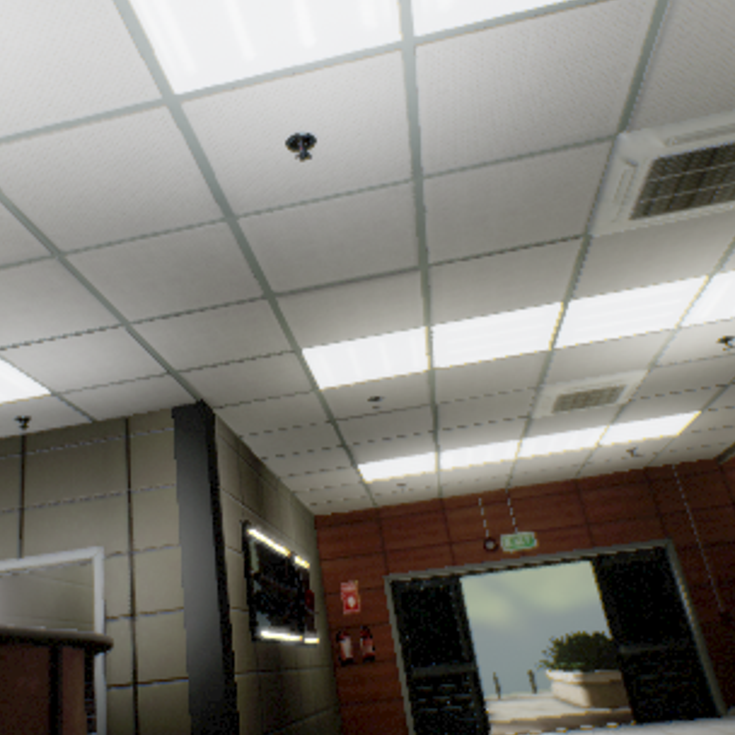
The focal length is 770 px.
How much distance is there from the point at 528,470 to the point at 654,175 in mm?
7522

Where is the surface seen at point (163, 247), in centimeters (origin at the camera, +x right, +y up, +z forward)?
(-116, 68, 420)

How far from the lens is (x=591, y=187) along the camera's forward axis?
14.5ft

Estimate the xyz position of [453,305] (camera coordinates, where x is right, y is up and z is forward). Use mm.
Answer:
(572, 460, 5624)

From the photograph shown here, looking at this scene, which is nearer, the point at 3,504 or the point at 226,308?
the point at 226,308

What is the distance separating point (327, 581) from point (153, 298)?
329 inches

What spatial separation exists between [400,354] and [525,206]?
2.14 m

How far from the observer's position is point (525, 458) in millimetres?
10631

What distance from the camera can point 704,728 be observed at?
10.1 metres

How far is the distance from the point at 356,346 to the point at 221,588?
2218 mm

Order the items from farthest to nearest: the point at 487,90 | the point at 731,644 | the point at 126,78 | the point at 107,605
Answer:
the point at 731,644 > the point at 107,605 > the point at 487,90 > the point at 126,78

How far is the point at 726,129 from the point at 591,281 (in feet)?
5.60

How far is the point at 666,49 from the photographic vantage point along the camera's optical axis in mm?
3437

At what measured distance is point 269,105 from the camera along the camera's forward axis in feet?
10.7

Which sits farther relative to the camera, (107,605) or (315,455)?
(315,455)

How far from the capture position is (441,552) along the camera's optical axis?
1223 cm

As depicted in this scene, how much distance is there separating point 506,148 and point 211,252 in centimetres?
169

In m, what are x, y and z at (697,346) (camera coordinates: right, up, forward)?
(2.84, 0.22, 7.33)

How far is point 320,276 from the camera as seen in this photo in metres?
4.86

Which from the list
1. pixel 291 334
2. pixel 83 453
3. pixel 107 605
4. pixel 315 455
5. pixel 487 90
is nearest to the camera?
pixel 487 90

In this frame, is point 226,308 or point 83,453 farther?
point 83,453

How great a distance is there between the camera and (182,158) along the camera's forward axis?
349cm

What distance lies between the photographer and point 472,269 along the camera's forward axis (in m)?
5.12
